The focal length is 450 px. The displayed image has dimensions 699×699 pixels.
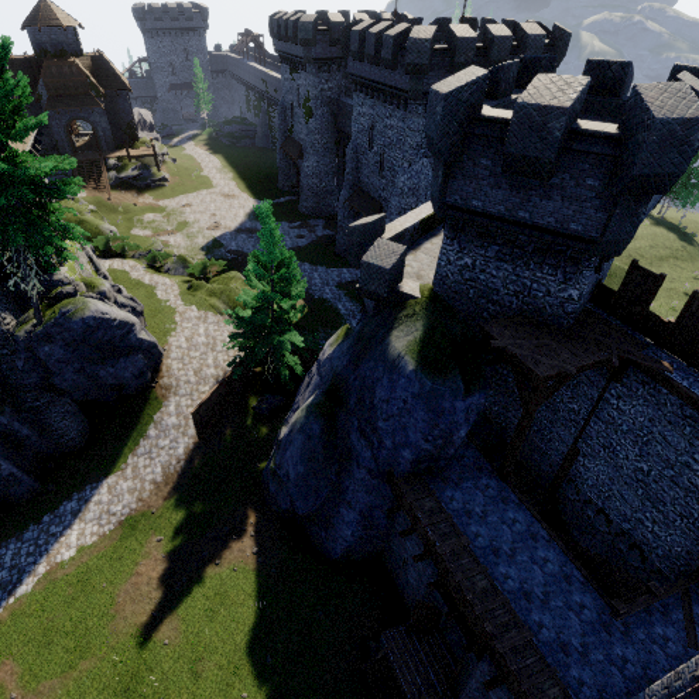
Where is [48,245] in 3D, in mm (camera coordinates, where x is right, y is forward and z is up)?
(-11845, 17286, 4053)

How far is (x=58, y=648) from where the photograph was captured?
1620 cm

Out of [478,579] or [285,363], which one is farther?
[285,363]

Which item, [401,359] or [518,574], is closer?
[518,574]

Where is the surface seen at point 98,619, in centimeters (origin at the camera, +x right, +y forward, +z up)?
(-1040, 1717, -1115)

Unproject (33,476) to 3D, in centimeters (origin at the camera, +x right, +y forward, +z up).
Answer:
(-1666, 2218, -670)

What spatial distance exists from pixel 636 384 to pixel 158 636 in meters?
19.7

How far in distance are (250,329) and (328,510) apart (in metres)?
10.7

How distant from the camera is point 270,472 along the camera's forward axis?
69.9 ft

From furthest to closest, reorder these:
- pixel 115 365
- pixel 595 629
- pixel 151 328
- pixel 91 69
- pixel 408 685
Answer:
1. pixel 91 69
2. pixel 151 328
3. pixel 115 365
4. pixel 408 685
5. pixel 595 629

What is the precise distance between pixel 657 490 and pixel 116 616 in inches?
815

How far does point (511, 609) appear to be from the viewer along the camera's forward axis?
12937 mm

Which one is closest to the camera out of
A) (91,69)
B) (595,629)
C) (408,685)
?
(595,629)

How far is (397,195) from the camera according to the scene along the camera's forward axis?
1330 inches

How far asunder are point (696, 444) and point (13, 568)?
26.5m

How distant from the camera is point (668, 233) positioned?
51611 mm

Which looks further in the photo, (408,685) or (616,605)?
(408,685)

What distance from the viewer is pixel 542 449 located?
1944cm

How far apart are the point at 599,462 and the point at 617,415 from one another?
213 cm

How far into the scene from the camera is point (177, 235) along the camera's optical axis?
150 feet

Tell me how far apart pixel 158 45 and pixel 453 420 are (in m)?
91.4

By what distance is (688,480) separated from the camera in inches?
552

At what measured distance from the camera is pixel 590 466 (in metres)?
17.3
